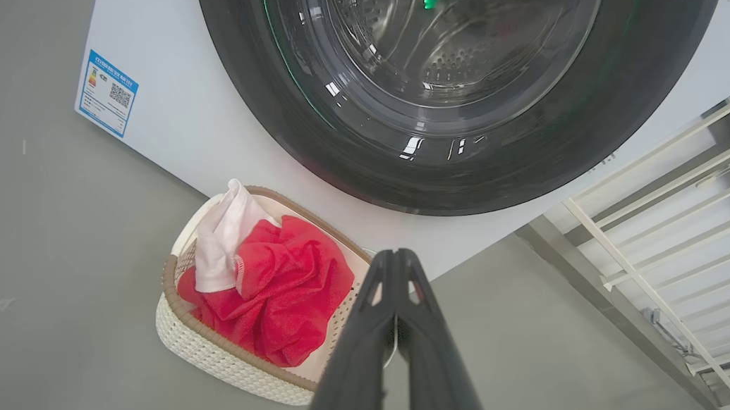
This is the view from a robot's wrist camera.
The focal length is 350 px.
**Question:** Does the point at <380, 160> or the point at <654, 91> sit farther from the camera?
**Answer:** The point at <380, 160>

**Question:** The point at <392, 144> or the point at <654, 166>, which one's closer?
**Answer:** The point at <392, 144>

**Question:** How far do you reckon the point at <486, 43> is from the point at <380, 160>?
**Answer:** 18.2 cm

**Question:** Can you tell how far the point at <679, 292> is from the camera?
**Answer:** 150.7 cm

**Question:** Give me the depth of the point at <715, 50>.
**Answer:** 32.3 cm

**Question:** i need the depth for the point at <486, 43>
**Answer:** 38.6 cm

